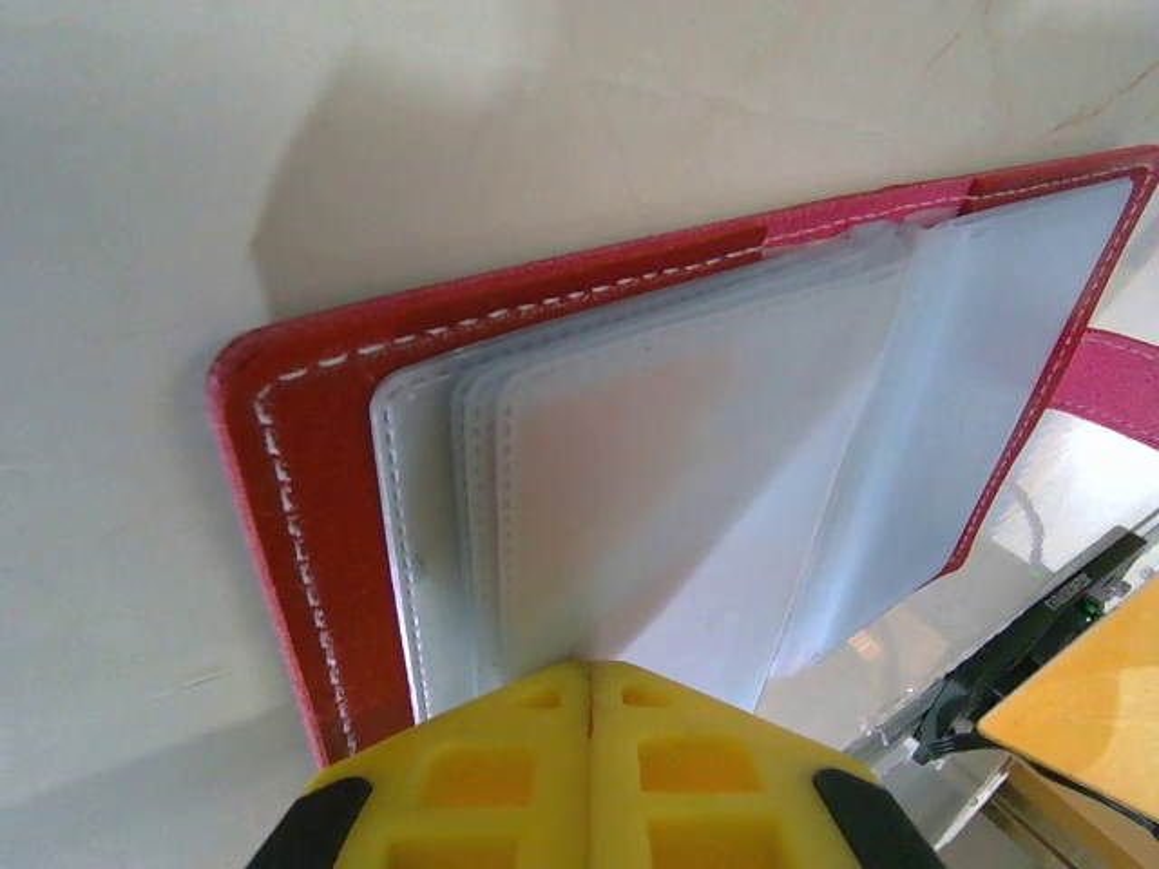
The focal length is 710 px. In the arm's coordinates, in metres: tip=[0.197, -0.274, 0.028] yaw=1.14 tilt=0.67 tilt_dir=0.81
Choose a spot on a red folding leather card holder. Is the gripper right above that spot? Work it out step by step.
Red folding leather card holder: pixel (292, 384)
Where the gripper would land: (537, 633)
Gap right in the image ≈ -0.023 m
Gap up in the image ≈ 0.054 m
Image right, in the arm's axes = (cos(yaw), sin(yaw)) = (cos(1.14), sin(1.14)) = (0.418, 0.909)
Image up, in the arm's axes = (-sin(yaw), cos(yaw)) = (-0.909, 0.418)
Move = gap right · image right + gap up · image up = -0.023 · (0.418, 0.909) + 0.054 · (-0.909, 0.418) = (-0.059, 0.002) m
Goal = tip + move = (0.197, -0.274) + (-0.059, 0.002) = (0.138, -0.272) m
Length of the move = √((-0.059)² + 0.002²) = 0.059 m
Lined up (within 0.02 m)? 0.059 ≥ 0.02, so no
